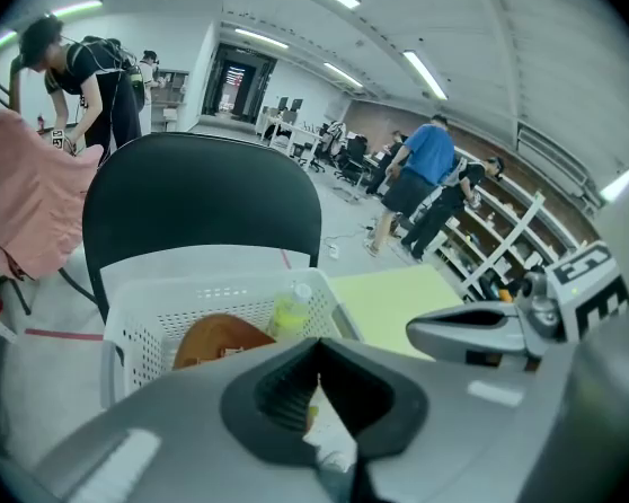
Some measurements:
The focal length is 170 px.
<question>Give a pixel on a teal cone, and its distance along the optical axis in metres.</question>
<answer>I don't see a teal cone.</answer>
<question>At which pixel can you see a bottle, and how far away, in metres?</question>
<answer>x=291, y=310, 0.28 metres</answer>
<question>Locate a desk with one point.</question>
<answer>x=400, y=293</answer>
